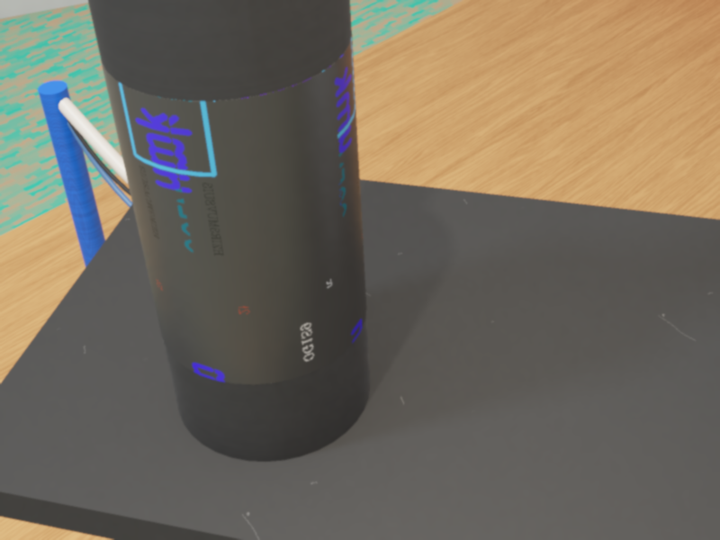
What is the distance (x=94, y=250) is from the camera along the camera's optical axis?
849 mm

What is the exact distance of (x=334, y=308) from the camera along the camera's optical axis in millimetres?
350

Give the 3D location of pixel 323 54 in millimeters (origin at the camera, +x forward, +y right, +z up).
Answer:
(294, -10, 61)

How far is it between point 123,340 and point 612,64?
39.15 inches

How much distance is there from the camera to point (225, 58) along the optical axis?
27.9 cm

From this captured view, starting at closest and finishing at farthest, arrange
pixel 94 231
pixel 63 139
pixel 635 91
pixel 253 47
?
pixel 253 47 < pixel 63 139 < pixel 94 231 < pixel 635 91

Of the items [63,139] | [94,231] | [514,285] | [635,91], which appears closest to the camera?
[514,285]

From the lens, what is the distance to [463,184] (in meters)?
1.104

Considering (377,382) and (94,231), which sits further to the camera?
(94,231)

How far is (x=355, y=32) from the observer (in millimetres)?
3373

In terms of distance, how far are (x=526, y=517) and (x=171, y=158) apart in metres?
0.170

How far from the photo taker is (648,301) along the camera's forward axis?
44.0 cm

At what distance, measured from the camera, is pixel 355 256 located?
13.87 inches

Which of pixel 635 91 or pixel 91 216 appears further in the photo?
pixel 635 91

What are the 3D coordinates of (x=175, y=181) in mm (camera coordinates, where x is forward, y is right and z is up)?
(307, -54, 26)

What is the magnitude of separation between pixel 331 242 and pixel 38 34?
133.72 inches

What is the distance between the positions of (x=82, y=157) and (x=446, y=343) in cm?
46.5

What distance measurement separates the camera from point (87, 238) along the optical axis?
84.1 centimetres

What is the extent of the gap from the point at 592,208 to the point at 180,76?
265 millimetres

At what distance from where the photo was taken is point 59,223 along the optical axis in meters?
1.080

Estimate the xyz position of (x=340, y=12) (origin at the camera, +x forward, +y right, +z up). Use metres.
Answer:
(0.296, -0.006, 0.073)

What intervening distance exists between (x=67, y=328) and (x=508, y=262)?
194 millimetres
